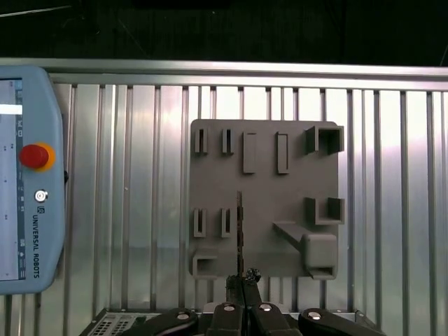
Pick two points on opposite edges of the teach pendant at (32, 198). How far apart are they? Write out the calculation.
True size ≈ 28.9 cm
Opposite edges: (32, 67), (32, 292)
Size in the image = 292 - 67 = 225 px
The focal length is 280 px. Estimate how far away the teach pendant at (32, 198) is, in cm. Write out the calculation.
Depth = focal length × true size / size in the image = 280 × 28.9 / 225 = 36.0 cm
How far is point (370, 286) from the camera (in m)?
0.389
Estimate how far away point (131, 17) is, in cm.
120.1
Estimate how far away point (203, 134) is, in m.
0.377
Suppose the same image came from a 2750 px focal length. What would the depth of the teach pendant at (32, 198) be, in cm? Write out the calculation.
Depth = focal length × true size / size in the image = 2750 × 28.9 / 225 = 353.2 cm
